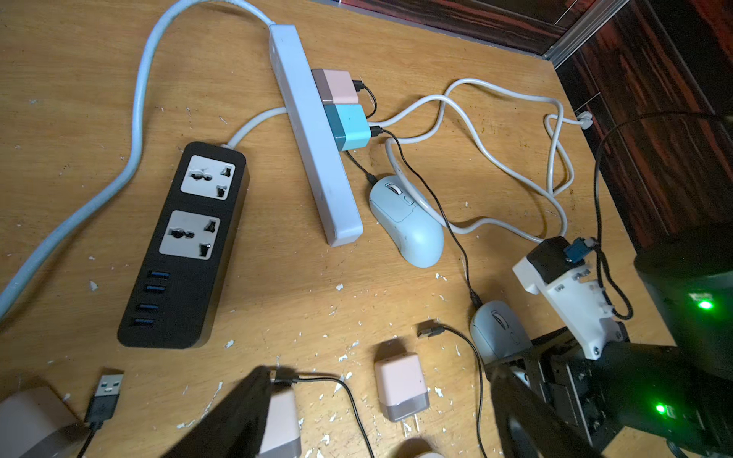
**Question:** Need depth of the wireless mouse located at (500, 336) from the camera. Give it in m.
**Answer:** roughly 0.278 m

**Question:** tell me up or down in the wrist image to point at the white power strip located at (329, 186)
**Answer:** up

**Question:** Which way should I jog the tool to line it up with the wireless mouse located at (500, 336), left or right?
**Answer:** right

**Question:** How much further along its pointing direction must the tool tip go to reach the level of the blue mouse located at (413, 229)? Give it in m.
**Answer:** roughly 0.181 m

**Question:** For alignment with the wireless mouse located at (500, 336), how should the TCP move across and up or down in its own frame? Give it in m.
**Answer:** 0.134 m right, then 0.132 m down

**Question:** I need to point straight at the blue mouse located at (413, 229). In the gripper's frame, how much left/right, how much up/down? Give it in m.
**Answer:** 0.040 m right, then 0.033 m down

